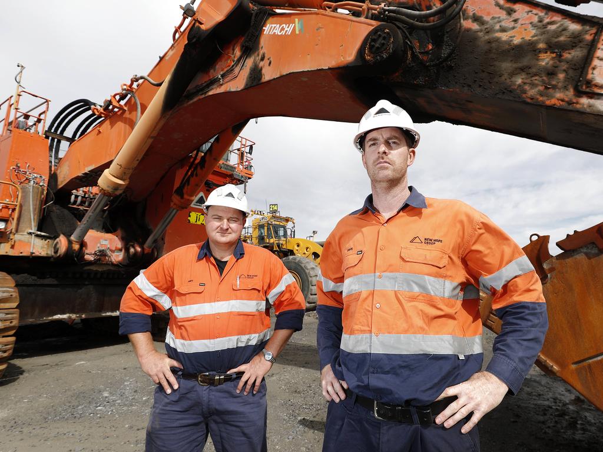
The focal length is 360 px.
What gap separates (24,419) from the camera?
3293mm

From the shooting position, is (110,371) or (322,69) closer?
(322,69)

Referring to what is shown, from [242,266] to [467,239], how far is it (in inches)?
55.1

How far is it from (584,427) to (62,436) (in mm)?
4658

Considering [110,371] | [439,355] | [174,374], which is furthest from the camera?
[110,371]

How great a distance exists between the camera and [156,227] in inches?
228

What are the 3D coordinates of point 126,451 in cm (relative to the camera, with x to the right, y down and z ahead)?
(-133, 172, 274)

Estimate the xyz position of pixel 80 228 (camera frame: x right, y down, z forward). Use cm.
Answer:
(-313, 4, 509)

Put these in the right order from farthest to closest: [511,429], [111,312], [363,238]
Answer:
1. [111,312]
2. [511,429]
3. [363,238]

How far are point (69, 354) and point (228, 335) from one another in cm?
491

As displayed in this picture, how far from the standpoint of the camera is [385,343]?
1.40m

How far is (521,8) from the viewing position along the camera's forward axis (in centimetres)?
179

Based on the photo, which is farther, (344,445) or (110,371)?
(110,371)

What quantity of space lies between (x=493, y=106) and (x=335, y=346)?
1.51 m

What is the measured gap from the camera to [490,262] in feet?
4.62

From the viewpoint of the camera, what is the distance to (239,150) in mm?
8195

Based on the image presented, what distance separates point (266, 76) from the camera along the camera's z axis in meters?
2.86

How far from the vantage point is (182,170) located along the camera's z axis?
5367 mm

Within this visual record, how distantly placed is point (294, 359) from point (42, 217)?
14.4 ft

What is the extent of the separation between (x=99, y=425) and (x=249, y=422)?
1.99 metres

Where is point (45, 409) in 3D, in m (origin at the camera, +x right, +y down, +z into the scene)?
(-2.52, 1.80, 3.53)

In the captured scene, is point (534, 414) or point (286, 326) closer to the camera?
point (286, 326)

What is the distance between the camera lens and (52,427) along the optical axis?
3143mm
